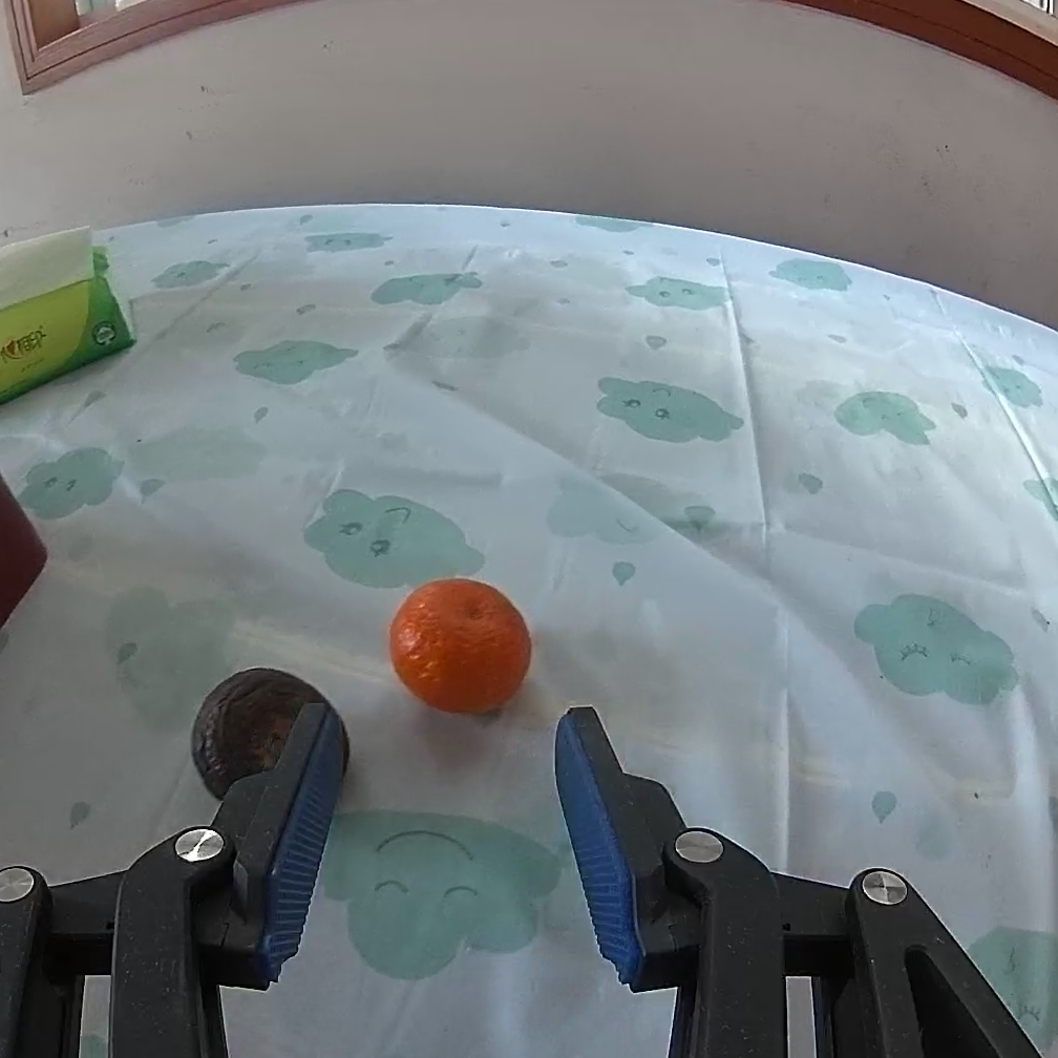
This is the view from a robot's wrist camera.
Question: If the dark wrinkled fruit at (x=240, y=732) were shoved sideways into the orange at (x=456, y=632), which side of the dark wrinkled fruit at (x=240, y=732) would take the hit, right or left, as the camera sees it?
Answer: Right

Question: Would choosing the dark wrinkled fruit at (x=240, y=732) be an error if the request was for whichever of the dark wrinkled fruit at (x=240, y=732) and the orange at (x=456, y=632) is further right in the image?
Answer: Yes

